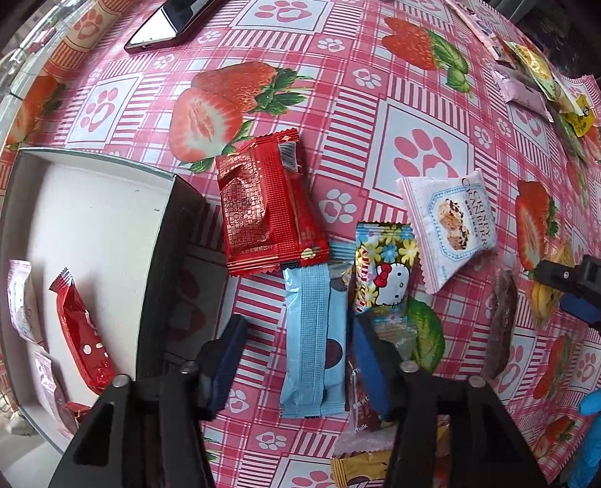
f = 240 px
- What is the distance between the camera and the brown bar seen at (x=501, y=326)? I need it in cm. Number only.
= 11.0
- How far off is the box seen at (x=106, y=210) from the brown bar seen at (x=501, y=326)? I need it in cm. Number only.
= 26.6
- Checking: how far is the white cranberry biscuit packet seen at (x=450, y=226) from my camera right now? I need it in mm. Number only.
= 110
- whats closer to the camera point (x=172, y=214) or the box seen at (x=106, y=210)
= point (x=172, y=214)
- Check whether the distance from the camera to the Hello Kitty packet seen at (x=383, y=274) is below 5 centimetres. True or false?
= false
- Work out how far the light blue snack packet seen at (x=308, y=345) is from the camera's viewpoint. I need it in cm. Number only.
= 10.7
